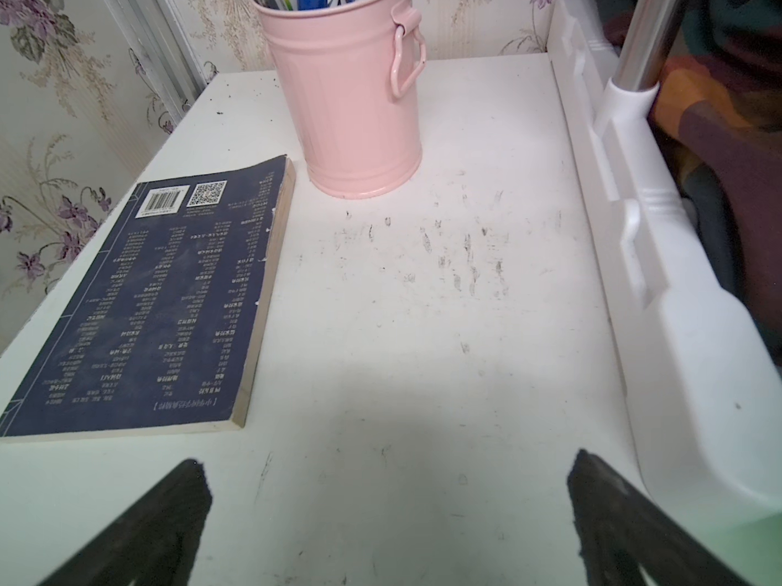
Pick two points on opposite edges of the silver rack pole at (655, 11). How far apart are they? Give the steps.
Actual span ≈ 2.1 cm
Edges: (636, 5), (679, 19)
Span in the image = √((679 − 636)² + (19 − 5)²) = 45 px
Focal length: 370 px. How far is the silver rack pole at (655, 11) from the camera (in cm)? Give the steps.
Depth = focal length × actual span ÷ span in the image = 370 × 2.1 ÷ 45 = 17.3 cm
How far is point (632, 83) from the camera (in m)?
0.20
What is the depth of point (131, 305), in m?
0.22
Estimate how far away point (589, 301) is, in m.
0.20
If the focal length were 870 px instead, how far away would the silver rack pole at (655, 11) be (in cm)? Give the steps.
Depth = focal length × actual span ÷ span in the image = 870 × 2.1 ÷ 45 = 40.6 cm
